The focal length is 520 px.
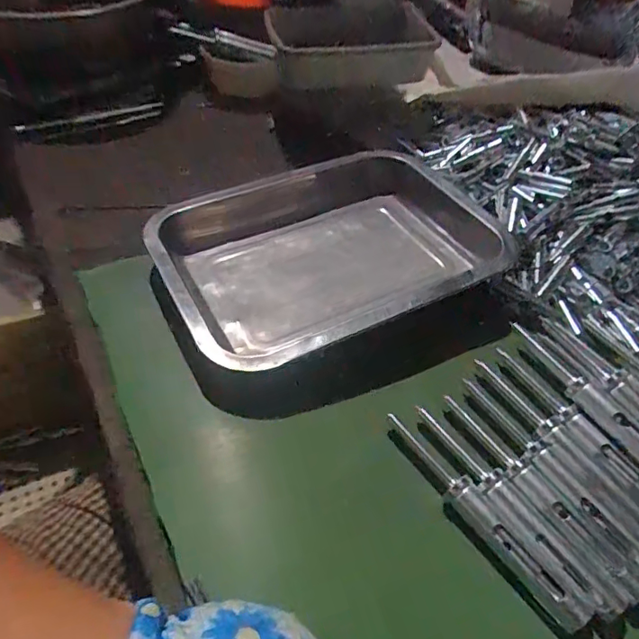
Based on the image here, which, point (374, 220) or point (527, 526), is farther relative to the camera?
point (374, 220)

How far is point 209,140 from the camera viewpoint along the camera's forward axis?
0.600 meters

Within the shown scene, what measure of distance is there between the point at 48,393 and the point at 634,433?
85.1cm

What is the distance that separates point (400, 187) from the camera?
0.474 metres

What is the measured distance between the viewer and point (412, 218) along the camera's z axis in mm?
466

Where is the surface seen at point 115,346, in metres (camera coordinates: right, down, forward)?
(-0.186, 0.024, 0.472)

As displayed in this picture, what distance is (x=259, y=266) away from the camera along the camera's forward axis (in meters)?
0.424

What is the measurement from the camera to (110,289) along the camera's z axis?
0.430m

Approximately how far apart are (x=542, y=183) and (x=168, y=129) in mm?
410

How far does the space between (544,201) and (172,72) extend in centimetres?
48.8

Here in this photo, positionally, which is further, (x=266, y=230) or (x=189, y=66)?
(x=189, y=66)

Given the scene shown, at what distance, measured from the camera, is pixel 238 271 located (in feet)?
1.378

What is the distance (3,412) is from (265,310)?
0.681 metres

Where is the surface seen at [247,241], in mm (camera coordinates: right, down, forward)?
(-63, -67, 446)

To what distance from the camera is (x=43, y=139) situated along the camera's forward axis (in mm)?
562

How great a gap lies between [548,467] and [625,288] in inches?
7.20

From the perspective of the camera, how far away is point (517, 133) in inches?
19.39

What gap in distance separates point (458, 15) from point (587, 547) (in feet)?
2.377

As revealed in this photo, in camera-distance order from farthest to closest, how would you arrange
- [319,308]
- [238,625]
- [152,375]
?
[152,375], [319,308], [238,625]

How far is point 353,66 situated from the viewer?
0.523m

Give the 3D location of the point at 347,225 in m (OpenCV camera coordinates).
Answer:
(0.025, -0.085, 0.464)

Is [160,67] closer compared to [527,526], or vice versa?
[527,526]

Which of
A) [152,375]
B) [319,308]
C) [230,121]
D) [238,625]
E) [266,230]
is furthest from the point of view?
[230,121]
